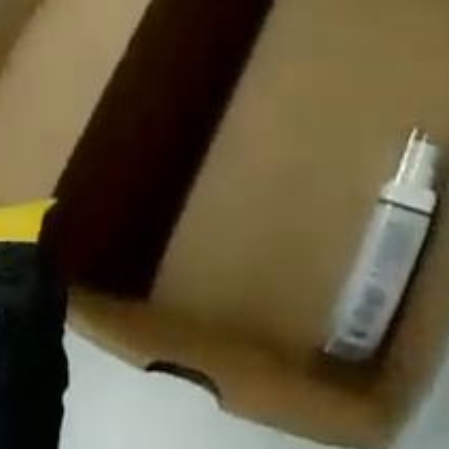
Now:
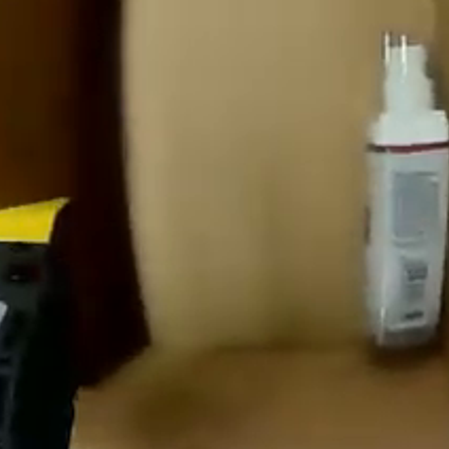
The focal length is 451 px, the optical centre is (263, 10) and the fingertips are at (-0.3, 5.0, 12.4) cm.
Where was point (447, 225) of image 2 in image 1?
[410, 280]
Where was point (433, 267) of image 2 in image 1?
[389, 300]
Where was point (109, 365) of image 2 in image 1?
[111, 293]
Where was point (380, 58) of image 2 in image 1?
[405, 144]
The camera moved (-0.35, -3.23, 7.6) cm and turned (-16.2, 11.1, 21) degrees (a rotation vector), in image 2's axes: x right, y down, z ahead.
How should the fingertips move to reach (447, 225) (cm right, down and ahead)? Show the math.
Match in image 1: (410, 280)
Lens distortion: significant, but it mostly cancels in the depth
With the camera's turn undone = (410, 280) rotated by (16.2, -11.1, -21) degrees = (362, 78)
Parallax in y = 78 - 225 = -147 px
Pixels from centre = 78 - 10 = 68 px
Depth = (focal length × move down - pixels from centre × move ahead) / parallax = (451 × (-3.23) - 68 × 7.6) / (-147) = (-1456.73 - 516.8) / (-147) = -1973.53 / (-147) = 13.4 cm
Right of the camera ≈ 6.5 cm
Down from the camera ≈ 7.4 cm
Offset = (right, down, depth) - fingertips = (6.5, 7.4, 13.4) - (-0.3, 5.0, 12.4) = (6.8, 2.4, 1.0) cm
Between the fingers? no
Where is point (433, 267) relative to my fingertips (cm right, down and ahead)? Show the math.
Match in image 1: (389, 300)
Lens distortion: significant, but it mostly cancels in the depth
With the camera's turn undone = (389, 300) rotated by (16.2, -11.1, -21) degrees = (350, 100)
Parallax in y = 100 - 267 = -167 px
Pixels from centre = 100 - 10 = 90 px
Depth = (focal length × move down - pixels from centre × move ahead) / parallax = (451 × (-3.23) - 90 × 7.6) / (-167) = (-1456.73 - 684) / (-167) = -2140.73 / (-167) = 12.8 cm
Right of the camera ≈ 5.8 cm
Down from the camera ≈ 8.8 cm
Offset = (right, down, depth) - fingertips = (5.8, 8.8, 12.8) - (-0.3, 5.0, 12.4) = (6.1, 3.8, 0.4) cm
Between the fingers? no
